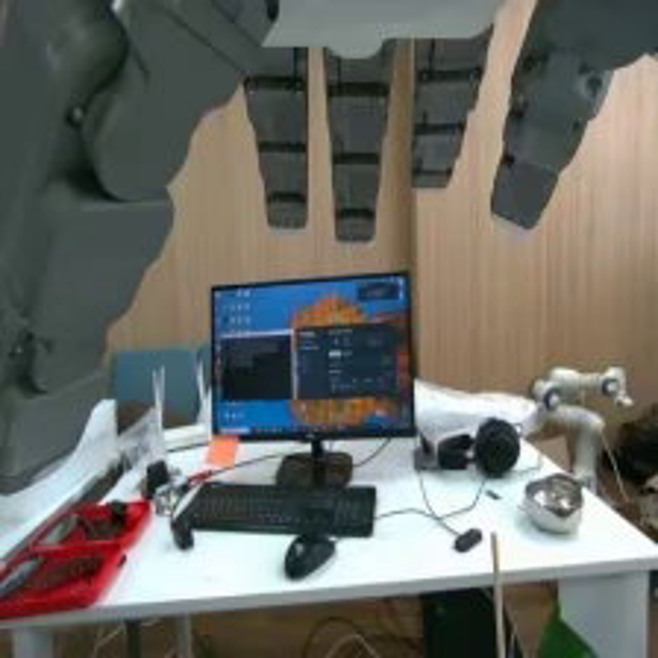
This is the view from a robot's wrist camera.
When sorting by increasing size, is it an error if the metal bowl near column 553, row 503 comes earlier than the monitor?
no
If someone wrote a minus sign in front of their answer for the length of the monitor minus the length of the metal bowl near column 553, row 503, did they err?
yes
